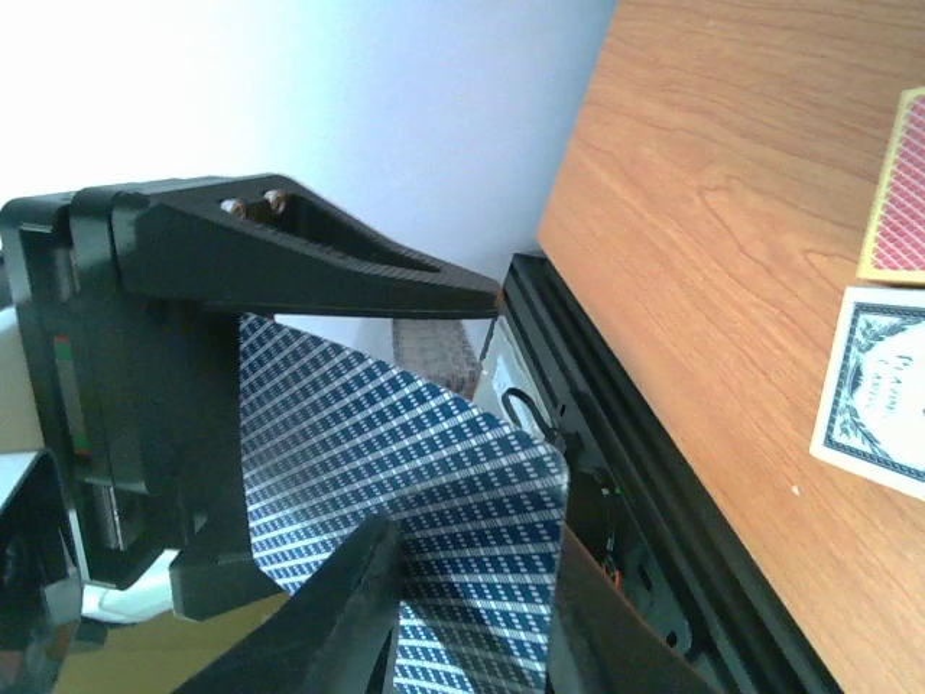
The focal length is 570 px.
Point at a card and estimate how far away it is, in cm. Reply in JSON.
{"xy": [869, 433], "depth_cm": 19.0}
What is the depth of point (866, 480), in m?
0.210
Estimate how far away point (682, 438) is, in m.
0.309
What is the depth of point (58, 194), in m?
0.123
